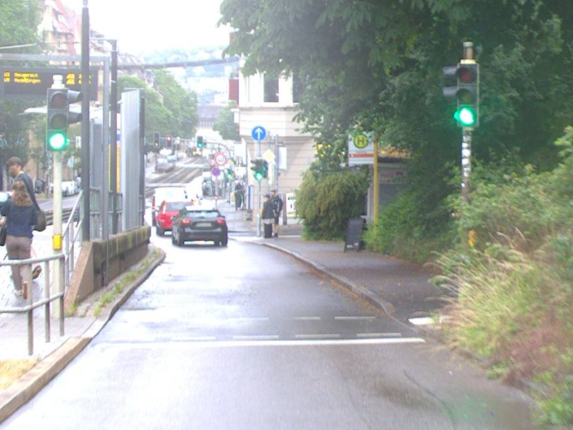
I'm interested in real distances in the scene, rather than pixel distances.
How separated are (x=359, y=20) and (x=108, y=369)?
1192 cm

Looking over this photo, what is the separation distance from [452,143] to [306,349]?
22.5 m

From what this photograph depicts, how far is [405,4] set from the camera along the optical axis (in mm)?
32186

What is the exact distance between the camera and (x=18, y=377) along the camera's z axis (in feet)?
61.0

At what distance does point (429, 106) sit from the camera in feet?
144

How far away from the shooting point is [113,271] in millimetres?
35378

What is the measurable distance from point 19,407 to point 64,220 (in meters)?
16.5

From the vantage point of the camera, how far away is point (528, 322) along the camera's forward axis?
64.5ft

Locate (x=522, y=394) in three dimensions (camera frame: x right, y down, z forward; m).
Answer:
(1.89, 1.43, 17.51)

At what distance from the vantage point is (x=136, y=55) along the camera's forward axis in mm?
45746

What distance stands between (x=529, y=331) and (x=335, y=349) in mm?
4670

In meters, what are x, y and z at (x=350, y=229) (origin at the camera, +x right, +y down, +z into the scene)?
(2.29, 0.53, 78.53)

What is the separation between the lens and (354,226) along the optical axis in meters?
78.1

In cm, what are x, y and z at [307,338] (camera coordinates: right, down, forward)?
(24, 144, 2569)

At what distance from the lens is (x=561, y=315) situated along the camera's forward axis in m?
18.8

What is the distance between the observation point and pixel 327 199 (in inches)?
3099
